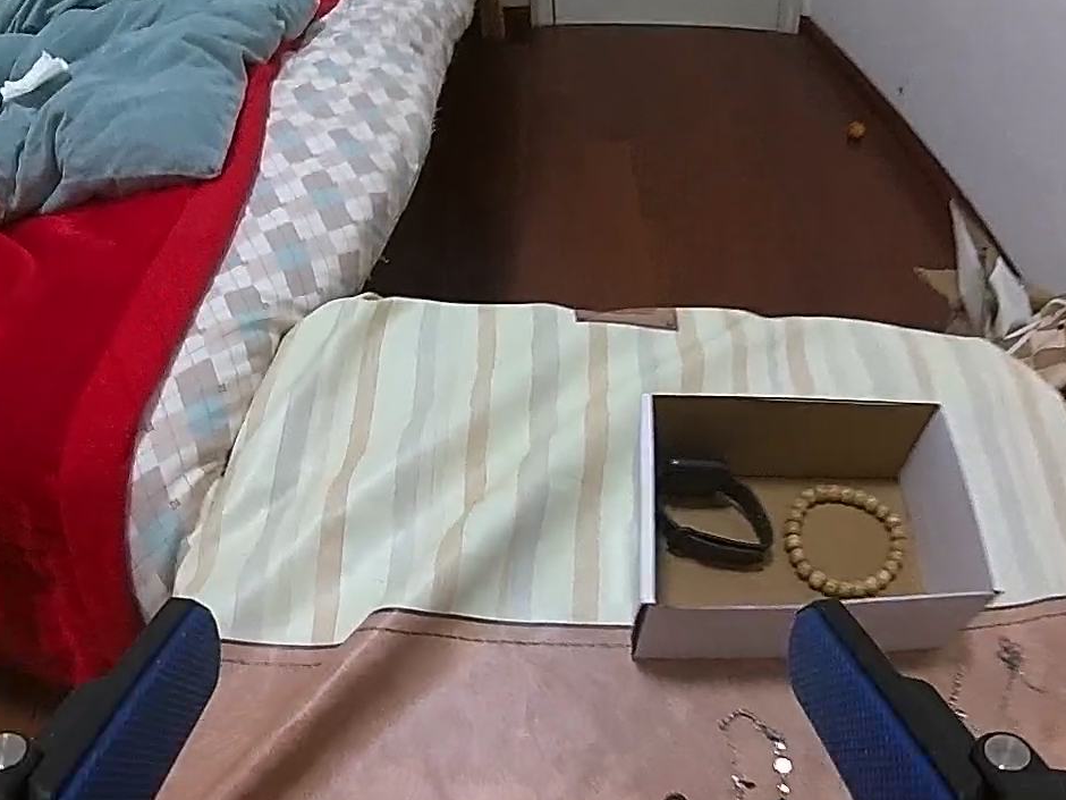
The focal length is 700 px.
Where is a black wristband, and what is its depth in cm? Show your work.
Pixel: (686, 482)
Endpoints: (712, 565), (718, 460)
Apparent size = √((718 - 712)² + (565 - 460)²) = 105 px
Actual size ≈ 5.7 cm
Depth = focal length · actual size / apparent size = 700 · 5.7 / 105 = 38.0 cm
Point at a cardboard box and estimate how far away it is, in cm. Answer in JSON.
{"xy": [787, 446], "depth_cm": 37.4}
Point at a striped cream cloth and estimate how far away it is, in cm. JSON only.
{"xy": [428, 456], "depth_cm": 41.7}
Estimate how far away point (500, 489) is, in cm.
38.7
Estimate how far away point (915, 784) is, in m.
0.064
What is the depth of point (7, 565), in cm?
41.2
